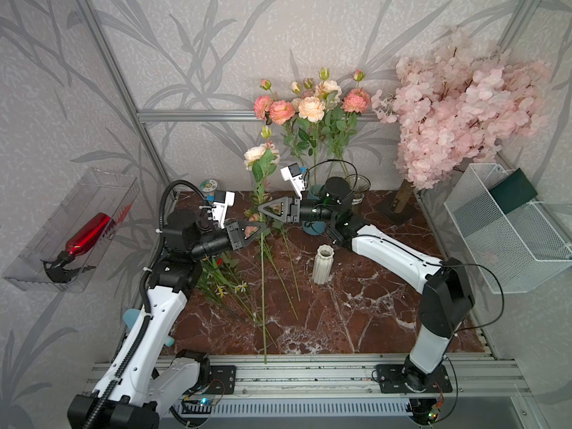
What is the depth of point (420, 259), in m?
0.51
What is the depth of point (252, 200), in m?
0.66
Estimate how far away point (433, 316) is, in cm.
48.6
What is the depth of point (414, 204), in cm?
118.9
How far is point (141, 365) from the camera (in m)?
0.41
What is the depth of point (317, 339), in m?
0.82
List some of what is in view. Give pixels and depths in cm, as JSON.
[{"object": "small white yellow flowers", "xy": [218, 291], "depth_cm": 85.4}]
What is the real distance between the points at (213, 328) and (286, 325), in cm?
23.6
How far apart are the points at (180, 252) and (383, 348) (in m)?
0.67
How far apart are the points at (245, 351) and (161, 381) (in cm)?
31.2
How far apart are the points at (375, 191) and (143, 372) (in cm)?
112.0
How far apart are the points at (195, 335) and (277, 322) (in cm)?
26.2
